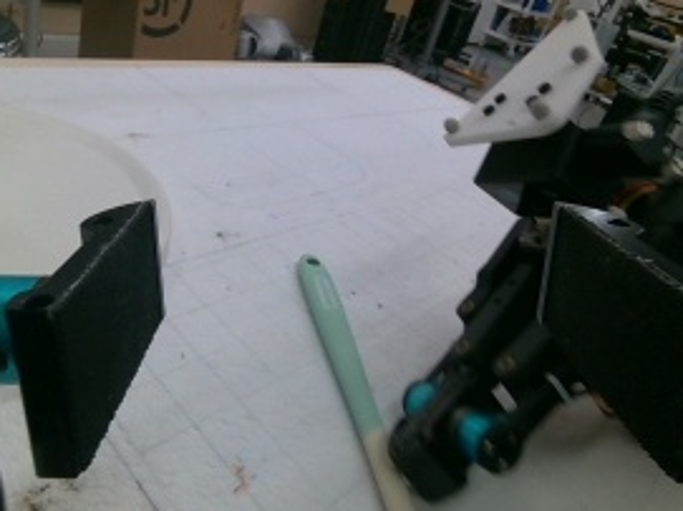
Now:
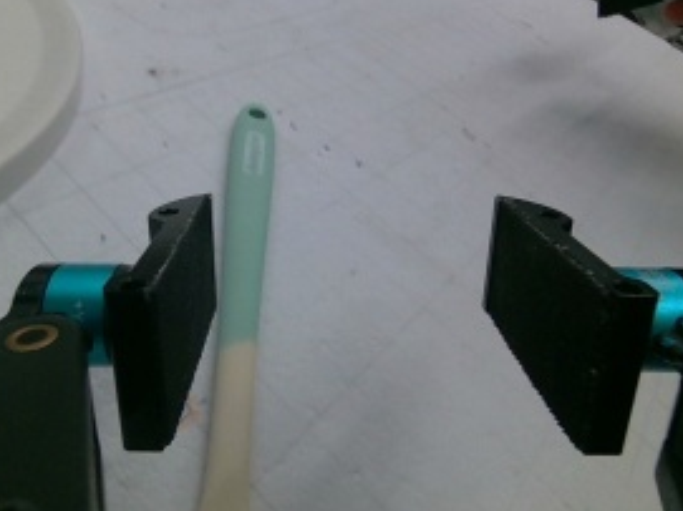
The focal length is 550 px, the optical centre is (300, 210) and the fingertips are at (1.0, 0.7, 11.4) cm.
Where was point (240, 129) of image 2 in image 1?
[307, 273]
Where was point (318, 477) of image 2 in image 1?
out of view
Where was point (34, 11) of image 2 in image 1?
[136, 192]
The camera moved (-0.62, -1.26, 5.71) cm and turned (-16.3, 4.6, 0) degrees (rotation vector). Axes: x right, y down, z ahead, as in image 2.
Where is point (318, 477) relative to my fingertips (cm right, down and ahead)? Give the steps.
Match in image 1: out of view, so can't triangulate
Depth ~ 12.7 cm
Right of the camera = (x - centre x) * depth / focal length = (318 - 300) * 12.7 / 550 = 0.4 cm
Down from the camera = (y - centre y) * depth / focal length = (477 - 210) * 12.7 / 550 = 6.2 cm
From the fingertips = (right, down, depth) - fingertips = (0.4, 6.2, 12.7) - (1.0, 0.7, 11.4) = (-0.6, 5.5, 1.3) cm
If I closed now, would that point be between the fingertips? no
